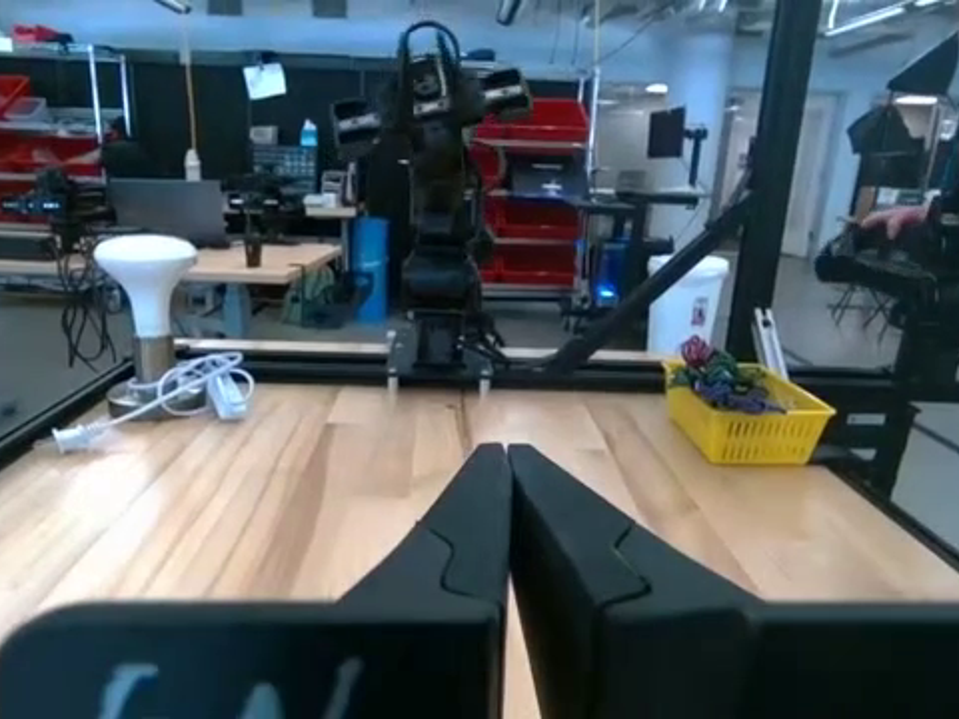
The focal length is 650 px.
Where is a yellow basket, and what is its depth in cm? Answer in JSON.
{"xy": [740, 438], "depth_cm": 57.5}
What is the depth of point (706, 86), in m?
4.46
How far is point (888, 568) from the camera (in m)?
0.44
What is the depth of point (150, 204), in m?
2.26
